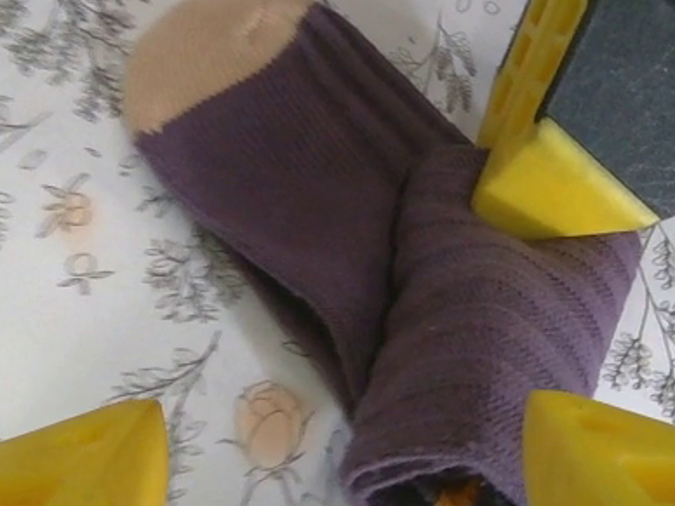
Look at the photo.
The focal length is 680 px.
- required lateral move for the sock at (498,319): Right.
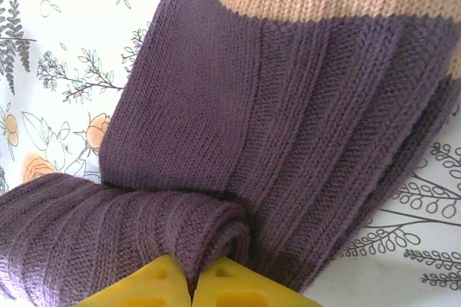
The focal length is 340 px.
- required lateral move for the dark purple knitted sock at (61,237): Left.
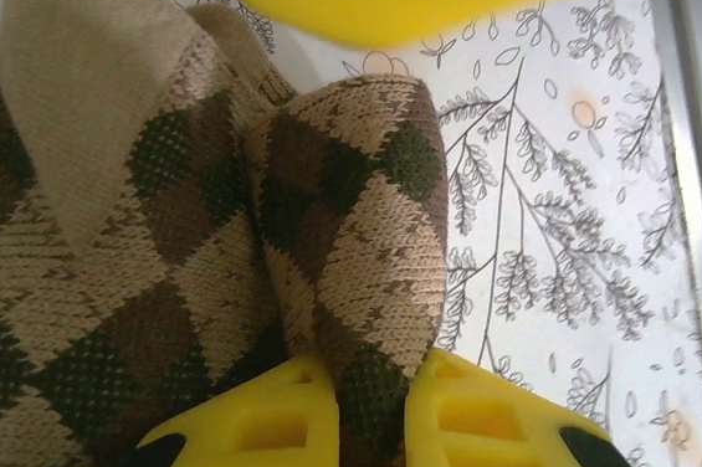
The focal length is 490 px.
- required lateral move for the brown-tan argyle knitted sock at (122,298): Left.
